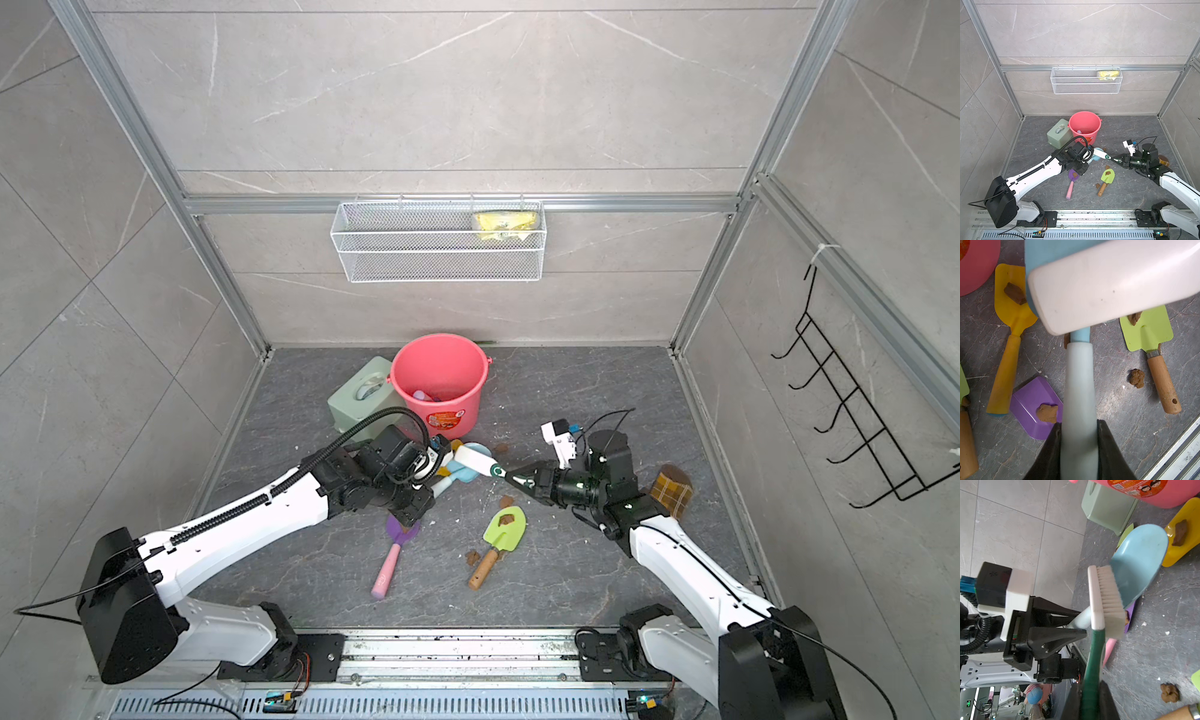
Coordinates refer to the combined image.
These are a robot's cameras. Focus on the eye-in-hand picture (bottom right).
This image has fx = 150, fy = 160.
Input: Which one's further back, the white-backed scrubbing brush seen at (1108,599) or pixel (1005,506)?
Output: pixel (1005,506)
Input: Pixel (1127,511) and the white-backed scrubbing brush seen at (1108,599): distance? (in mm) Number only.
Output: 326
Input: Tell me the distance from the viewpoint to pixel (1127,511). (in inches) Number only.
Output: 14.2
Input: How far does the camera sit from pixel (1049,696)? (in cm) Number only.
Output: 75.0
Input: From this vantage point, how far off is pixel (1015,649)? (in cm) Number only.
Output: 19.6
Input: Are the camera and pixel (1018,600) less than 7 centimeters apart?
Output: no
